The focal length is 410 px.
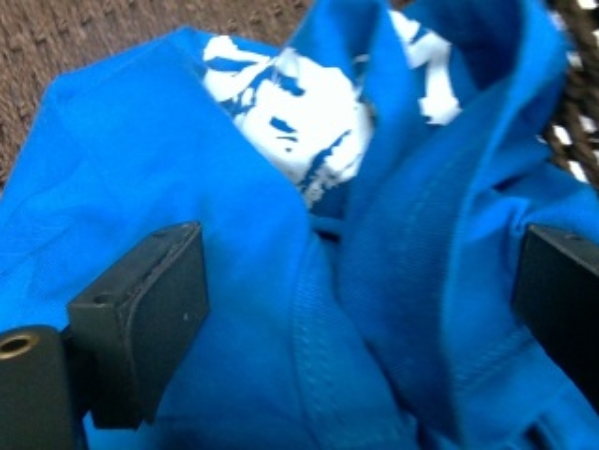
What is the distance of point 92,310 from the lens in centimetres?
6.2

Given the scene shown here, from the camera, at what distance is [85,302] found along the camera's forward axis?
0.062m

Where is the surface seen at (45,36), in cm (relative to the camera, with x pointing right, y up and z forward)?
(-10.5, 7.8, 17.3)

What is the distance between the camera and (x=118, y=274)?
7.1 cm

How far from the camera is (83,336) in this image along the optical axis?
6.3 centimetres

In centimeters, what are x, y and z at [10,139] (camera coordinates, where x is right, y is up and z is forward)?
(-11.6, 3.4, 16.8)

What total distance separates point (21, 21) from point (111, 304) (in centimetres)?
17.1

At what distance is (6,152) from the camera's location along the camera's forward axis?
0.551ft

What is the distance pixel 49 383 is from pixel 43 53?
167 millimetres

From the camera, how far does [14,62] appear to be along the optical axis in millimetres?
171

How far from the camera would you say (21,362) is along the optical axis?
2.25 inches

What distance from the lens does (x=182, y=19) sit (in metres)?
0.173

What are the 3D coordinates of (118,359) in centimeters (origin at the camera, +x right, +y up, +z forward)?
(-2.8, -2.1, 6.4)

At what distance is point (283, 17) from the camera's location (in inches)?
6.85
